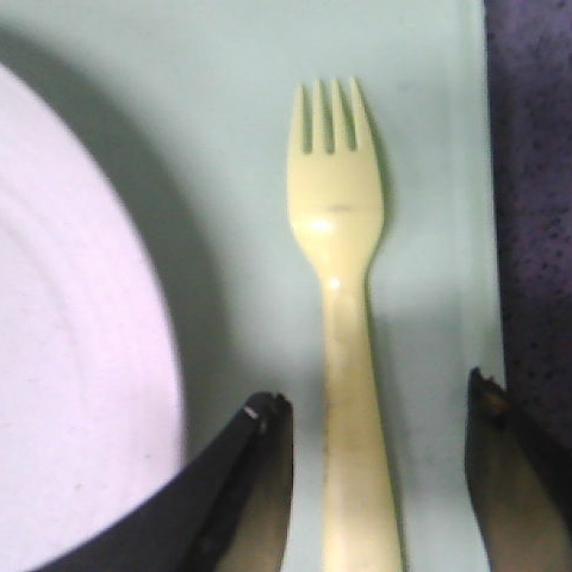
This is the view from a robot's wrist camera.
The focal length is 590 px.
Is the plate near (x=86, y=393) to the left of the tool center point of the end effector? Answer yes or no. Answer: yes
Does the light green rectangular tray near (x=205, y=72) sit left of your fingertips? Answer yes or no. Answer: yes
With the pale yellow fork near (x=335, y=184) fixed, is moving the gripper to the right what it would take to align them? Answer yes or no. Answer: no
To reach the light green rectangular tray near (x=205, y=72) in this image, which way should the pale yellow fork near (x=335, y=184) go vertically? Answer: up
